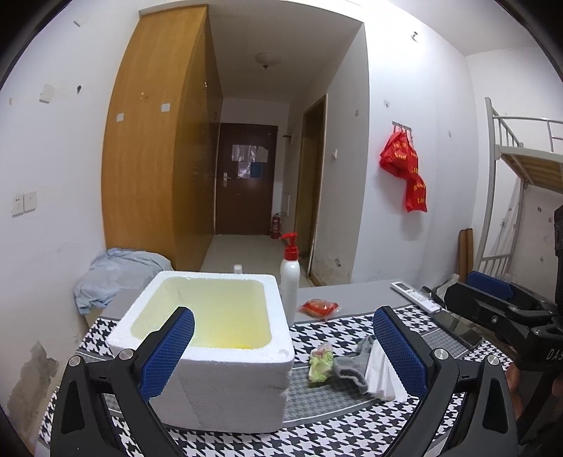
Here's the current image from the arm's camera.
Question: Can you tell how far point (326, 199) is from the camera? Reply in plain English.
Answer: Roughly 2.03 m from the viewpoint.

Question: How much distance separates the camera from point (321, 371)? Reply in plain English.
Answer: Estimated at 0.30 m.

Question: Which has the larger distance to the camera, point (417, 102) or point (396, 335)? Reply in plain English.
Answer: That's point (417, 102).

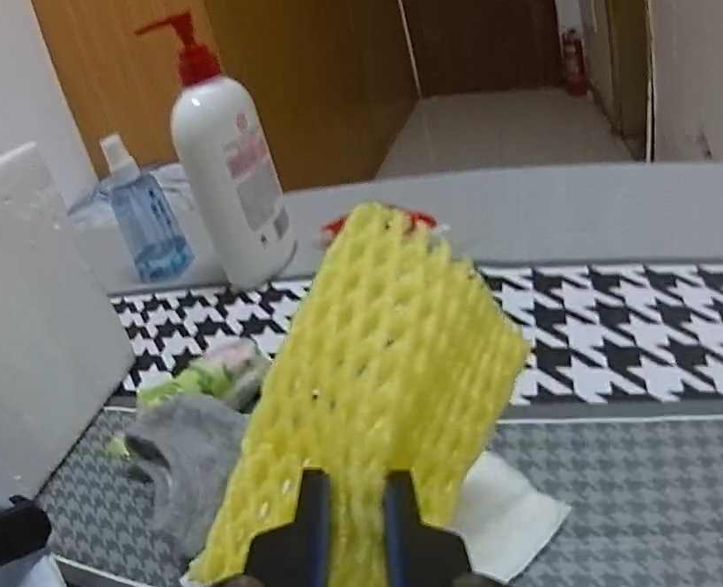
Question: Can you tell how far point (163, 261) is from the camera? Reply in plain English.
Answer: Roughly 0.43 m from the viewpoint.

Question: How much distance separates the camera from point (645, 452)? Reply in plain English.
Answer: Estimated at 0.20 m.

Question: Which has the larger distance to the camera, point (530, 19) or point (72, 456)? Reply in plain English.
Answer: That's point (530, 19).

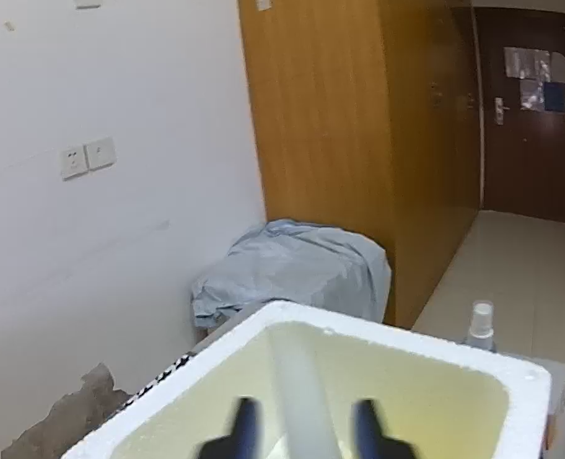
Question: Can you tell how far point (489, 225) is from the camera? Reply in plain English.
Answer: Roughly 2.97 m from the viewpoint.

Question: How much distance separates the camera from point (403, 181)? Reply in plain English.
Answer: Estimated at 1.40 m.

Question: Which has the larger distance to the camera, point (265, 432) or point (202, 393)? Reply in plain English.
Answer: That's point (265, 432).

